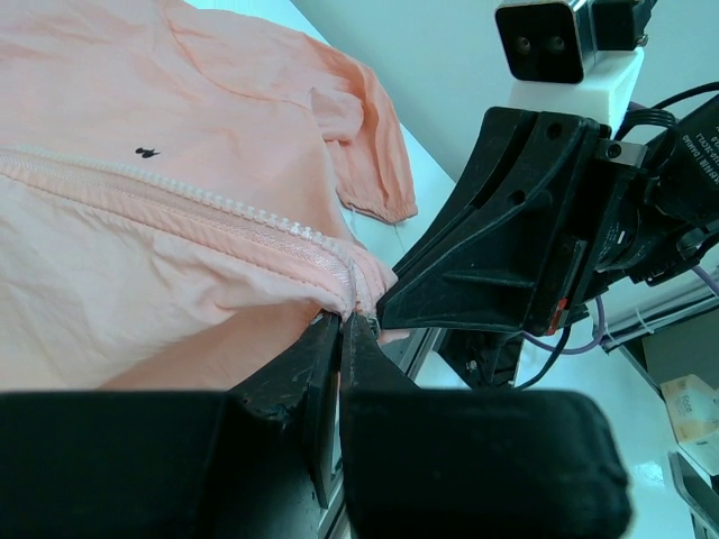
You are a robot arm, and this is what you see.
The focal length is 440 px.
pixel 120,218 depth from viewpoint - 15 cm.
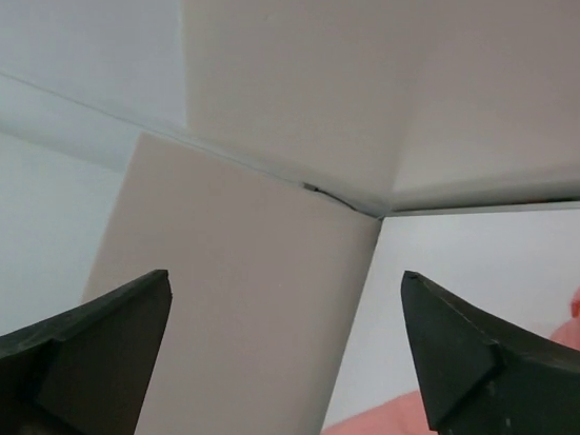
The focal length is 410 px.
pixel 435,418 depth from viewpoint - 11 cm.
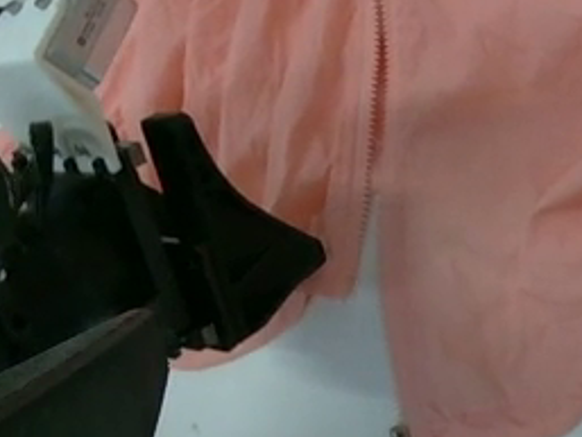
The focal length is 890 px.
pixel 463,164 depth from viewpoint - 40 cm.
